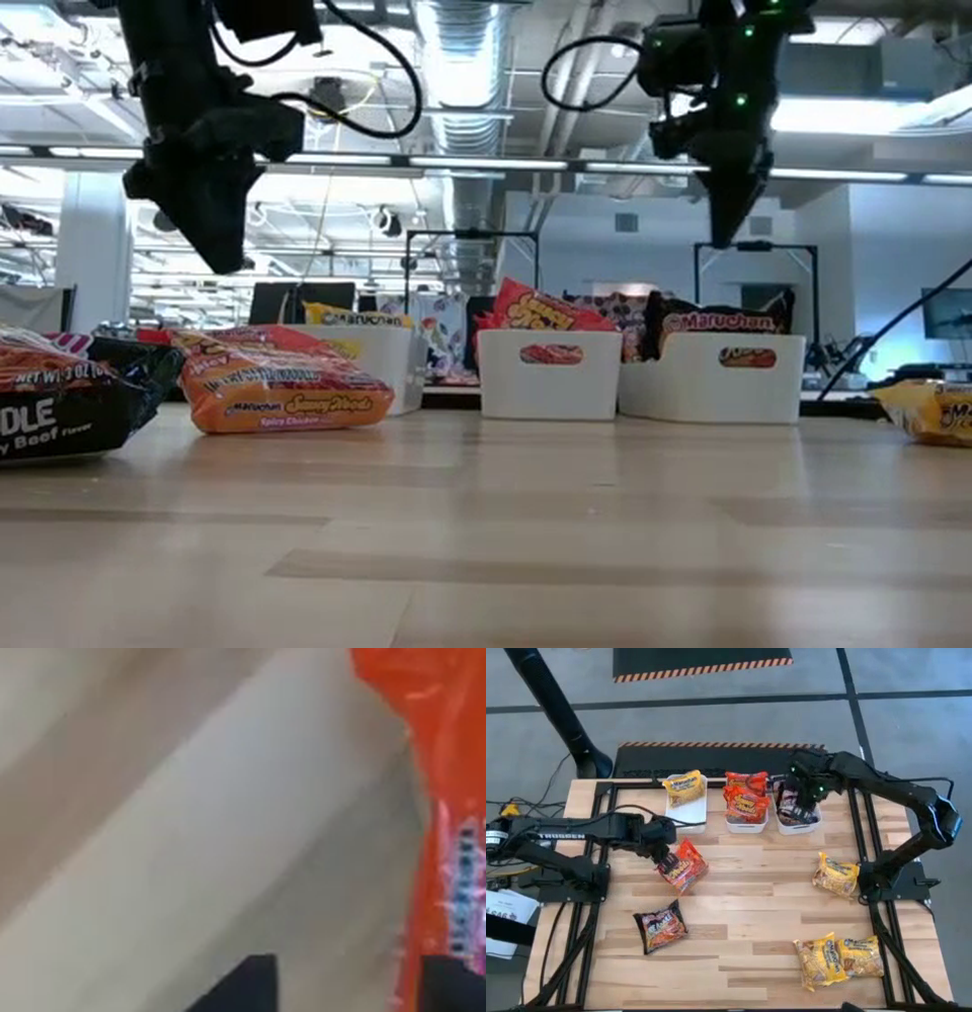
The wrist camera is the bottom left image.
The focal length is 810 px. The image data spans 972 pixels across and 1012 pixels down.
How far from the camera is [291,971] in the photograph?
0.220m

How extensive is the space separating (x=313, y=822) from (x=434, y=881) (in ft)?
0.222

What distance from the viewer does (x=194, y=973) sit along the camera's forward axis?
222mm

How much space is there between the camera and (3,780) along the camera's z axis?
0.227 meters

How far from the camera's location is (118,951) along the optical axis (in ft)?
0.733

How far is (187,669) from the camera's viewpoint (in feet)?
0.734

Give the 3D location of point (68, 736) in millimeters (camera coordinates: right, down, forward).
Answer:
(-48, -26, 226)

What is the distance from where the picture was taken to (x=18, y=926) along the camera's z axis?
22.5 centimetres

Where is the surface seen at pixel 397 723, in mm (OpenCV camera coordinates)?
(42, -29, 219)

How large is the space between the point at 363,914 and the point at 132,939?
0.064 meters

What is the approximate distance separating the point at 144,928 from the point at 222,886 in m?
0.024

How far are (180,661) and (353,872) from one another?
0.247 ft

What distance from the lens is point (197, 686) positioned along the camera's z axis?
22.3cm

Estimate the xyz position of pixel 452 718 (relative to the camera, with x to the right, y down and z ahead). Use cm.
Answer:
(4.1, -2.2, 15.8)

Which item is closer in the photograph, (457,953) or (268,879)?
(457,953)

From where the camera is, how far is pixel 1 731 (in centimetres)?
22.7

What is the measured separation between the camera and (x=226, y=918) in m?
0.221

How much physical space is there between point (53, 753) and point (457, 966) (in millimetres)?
154

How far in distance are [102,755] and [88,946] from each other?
2.09 inches

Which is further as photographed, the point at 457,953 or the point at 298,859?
the point at 298,859
